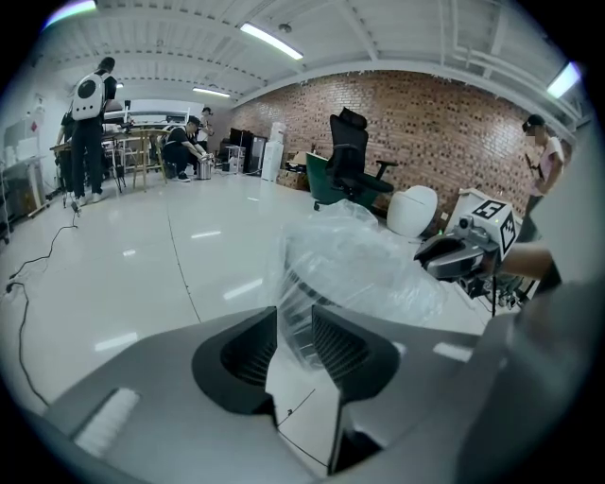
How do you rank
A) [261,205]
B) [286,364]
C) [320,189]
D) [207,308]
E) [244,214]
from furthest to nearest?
1. [320,189]
2. [261,205]
3. [244,214]
4. [207,308]
5. [286,364]

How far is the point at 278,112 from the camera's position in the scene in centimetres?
276.4

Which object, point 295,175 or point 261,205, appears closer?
point 261,205

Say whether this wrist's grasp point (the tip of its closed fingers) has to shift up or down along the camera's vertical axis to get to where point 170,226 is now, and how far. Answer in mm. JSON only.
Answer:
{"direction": "up", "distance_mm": 133}

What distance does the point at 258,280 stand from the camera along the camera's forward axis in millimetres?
485

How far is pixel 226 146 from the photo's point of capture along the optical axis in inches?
145.14

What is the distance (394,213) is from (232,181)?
7.916 feet

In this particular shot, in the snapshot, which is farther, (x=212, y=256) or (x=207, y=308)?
(x=212, y=256)

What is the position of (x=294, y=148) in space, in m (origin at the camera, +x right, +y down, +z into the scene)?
(-0.083, -1.969, 2.759)

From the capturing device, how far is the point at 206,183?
1.80 m

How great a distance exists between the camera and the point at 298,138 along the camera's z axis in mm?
2631

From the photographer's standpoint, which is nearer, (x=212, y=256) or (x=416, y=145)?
(x=212, y=256)

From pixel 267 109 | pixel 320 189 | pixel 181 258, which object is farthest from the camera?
pixel 267 109

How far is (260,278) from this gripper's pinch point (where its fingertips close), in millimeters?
421

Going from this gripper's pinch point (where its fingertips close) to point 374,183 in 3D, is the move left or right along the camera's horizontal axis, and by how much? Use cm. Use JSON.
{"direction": "right", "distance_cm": 58.4}

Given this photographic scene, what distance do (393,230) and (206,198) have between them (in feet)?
6.50

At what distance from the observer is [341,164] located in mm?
1071

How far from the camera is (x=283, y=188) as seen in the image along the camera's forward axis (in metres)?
2.35

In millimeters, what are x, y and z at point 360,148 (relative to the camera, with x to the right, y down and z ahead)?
(645, -951, 1264)

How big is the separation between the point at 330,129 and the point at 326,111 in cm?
39.8

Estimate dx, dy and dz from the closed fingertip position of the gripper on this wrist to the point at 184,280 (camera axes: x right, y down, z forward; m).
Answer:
(-0.389, 0.081, 0.287)

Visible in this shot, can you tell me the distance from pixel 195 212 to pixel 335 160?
114.8 cm

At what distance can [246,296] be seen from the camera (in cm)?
41.3

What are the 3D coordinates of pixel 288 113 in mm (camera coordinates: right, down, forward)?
(-215, -2866, 2600)

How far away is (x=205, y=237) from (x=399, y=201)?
1703mm

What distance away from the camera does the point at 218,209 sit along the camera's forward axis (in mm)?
996

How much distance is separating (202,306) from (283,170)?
272.3cm
